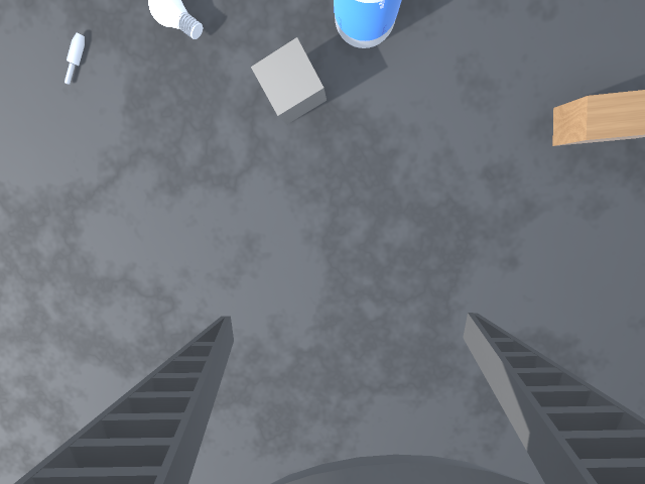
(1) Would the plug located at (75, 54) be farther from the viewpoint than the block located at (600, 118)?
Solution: Yep
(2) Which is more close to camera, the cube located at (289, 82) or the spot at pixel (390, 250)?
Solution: Closer: the cube located at (289, 82)
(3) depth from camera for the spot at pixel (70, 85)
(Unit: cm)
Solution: About 30.6 centimeters from the camera.
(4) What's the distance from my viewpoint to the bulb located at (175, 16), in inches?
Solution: It's roughly 10.7 inches from the lens.
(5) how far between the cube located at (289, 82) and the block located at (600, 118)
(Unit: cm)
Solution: Close to 22.3 centimeters.
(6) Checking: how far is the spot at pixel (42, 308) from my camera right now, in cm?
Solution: Maybe 34.4 centimeters.
